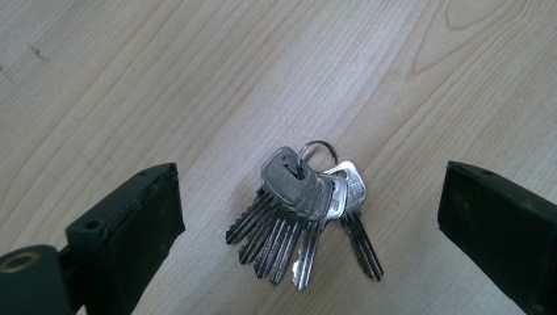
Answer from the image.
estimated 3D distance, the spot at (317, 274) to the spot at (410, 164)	6.4 cm
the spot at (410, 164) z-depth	12.7 cm
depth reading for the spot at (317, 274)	12.4 cm
